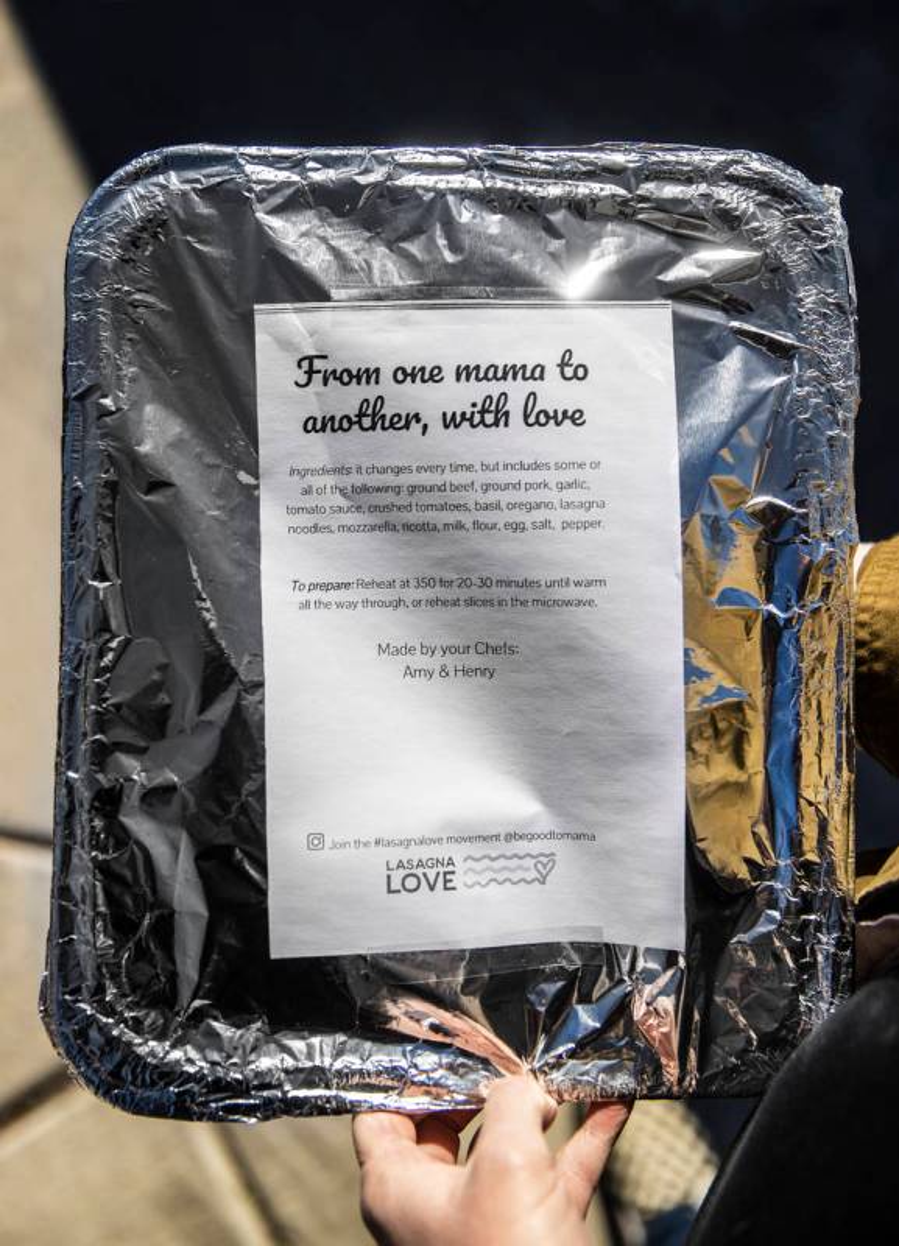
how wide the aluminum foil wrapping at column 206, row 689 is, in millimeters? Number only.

263

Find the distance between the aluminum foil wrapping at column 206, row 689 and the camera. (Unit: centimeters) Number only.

51

